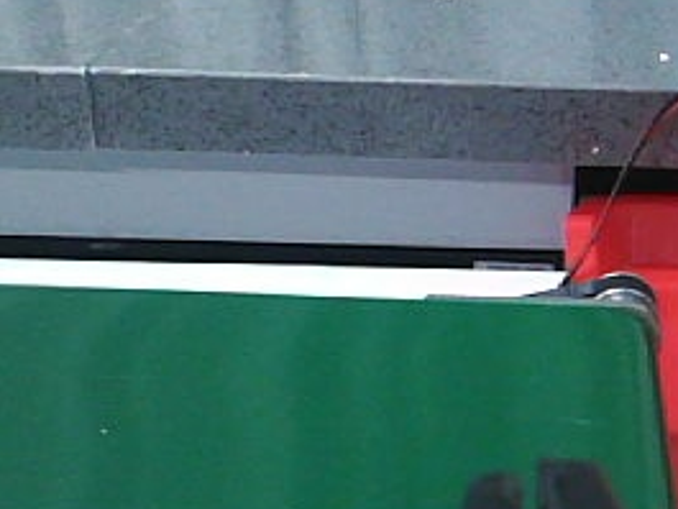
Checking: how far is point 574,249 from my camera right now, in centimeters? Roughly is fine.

56 centimeters

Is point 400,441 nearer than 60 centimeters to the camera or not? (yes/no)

Yes

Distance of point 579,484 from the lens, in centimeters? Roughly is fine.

11 centimeters

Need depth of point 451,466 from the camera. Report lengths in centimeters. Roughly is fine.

34 centimeters

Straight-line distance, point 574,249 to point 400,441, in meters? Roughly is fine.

0.23 meters

